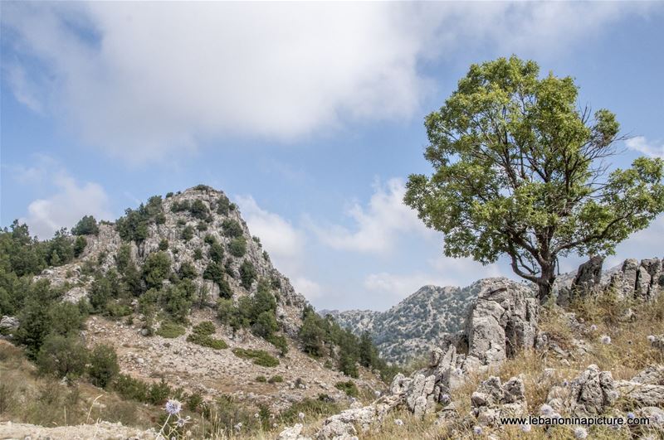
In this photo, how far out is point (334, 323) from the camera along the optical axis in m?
75.8

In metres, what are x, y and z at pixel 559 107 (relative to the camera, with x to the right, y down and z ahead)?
(7.60, -3.76, 12.63)

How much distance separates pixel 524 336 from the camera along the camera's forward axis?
8.31m

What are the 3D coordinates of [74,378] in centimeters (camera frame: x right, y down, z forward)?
(-1965, 1209, 2889)

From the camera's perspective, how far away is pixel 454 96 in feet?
49.3

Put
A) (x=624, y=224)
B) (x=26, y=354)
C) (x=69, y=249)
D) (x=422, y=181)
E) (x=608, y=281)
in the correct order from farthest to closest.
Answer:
(x=69, y=249)
(x=26, y=354)
(x=422, y=181)
(x=624, y=224)
(x=608, y=281)

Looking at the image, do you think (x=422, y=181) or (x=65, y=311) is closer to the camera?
(x=422, y=181)

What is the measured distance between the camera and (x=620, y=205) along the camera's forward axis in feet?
42.6

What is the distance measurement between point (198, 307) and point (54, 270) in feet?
84.9

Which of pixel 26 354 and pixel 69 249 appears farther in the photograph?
pixel 69 249

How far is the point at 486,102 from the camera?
537 inches

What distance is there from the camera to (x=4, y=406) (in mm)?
15914

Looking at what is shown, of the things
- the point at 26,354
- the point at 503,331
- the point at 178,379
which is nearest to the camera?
the point at 503,331

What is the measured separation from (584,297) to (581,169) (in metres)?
5.32

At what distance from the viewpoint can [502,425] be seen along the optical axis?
4.52m

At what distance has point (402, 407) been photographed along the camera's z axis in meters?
6.91

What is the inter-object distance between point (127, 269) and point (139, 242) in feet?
46.2

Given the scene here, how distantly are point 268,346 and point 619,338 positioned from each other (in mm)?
57424

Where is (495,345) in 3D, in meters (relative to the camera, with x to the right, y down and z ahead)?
(3.53, 2.70, 8.16)

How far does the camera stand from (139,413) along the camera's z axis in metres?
24.0

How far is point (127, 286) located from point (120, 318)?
375 inches

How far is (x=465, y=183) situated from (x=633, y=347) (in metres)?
8.48
